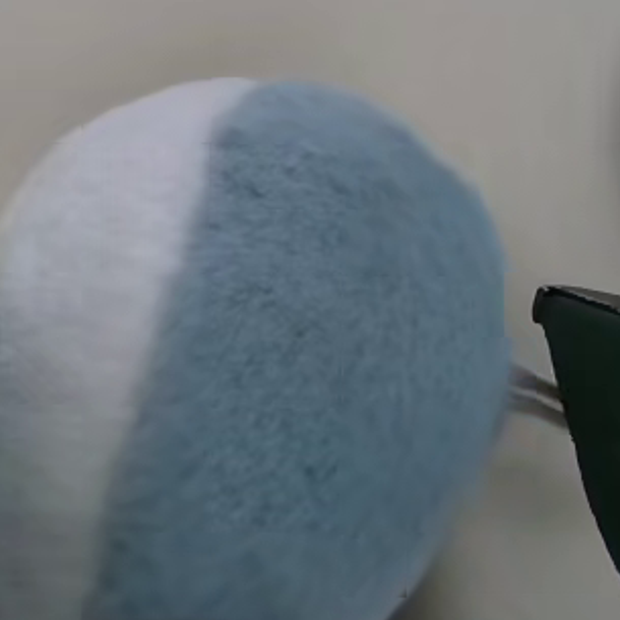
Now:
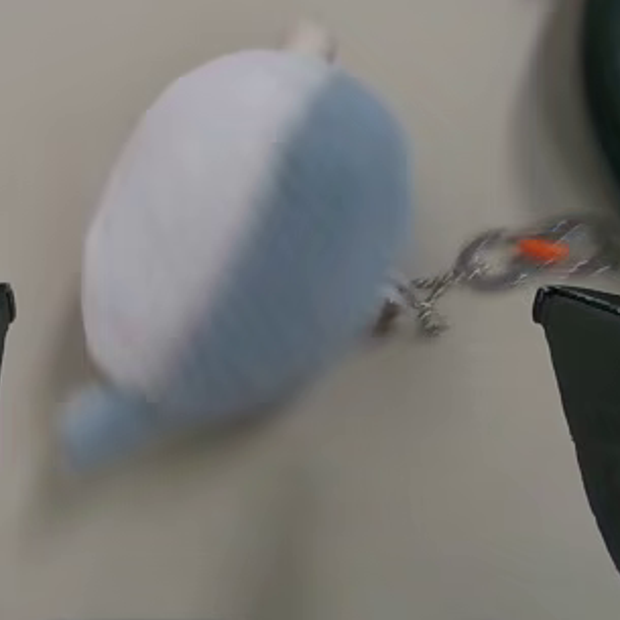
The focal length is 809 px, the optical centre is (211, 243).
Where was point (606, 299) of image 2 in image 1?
on the gripper
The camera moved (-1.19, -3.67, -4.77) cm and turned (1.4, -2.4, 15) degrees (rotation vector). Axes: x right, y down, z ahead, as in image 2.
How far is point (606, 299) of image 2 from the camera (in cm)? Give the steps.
In image 1: it moves with the camera, so can't triangulate
Depth by eye ≈ 9.3 cm
